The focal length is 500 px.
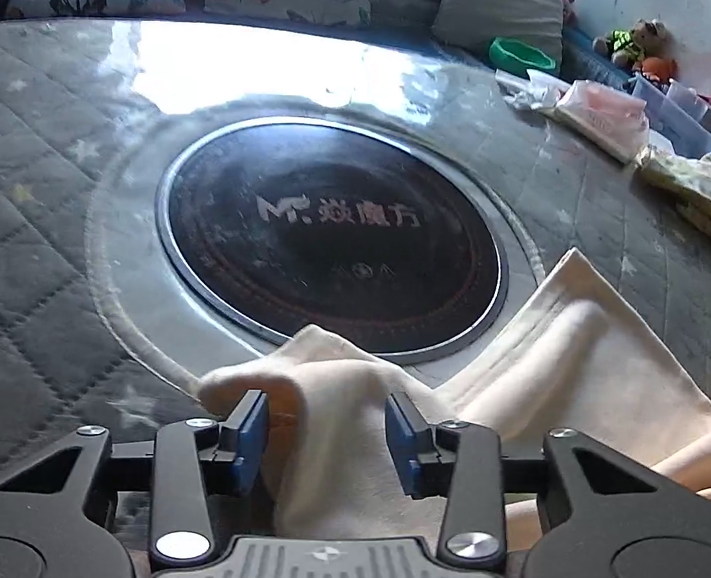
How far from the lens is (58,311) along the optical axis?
0.683 ft

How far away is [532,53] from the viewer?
1674 millimetres

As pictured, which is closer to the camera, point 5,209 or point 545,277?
point 5,209

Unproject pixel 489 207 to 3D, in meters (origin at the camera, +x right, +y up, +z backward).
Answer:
(0.107, 0.064, -0.379)

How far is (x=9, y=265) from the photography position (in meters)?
0.21

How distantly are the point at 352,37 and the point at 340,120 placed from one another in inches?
51.62

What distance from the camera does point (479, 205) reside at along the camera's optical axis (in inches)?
14.86

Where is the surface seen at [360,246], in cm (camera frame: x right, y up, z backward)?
(0.3, 2.6, -30.5)

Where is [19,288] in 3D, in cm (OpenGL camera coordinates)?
(-16.9, 0.0, -20.9)

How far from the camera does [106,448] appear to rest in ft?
0.28

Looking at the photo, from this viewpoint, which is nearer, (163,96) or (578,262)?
(578,262)

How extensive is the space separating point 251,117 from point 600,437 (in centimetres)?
33.4

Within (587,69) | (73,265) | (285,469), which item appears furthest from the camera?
(587,69)

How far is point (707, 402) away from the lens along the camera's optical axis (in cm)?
28.1

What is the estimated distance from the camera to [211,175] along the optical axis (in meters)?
0.31

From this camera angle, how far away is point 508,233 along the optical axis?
36.0 cm

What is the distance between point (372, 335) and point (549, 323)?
116mm

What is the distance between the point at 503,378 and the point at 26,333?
23.6 centimetres

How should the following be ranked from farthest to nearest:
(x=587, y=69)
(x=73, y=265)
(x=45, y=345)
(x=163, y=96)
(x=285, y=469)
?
(x=587, y=69) > (x=163, y=96) > (x=73, y=265) > (x=45, y=345) > (x=285, y=469)

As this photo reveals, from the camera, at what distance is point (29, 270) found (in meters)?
0.22

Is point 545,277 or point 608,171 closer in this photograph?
point 545,277

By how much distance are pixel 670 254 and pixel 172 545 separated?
51.2 centimetres

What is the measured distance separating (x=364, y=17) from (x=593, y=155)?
137.4 centimetres
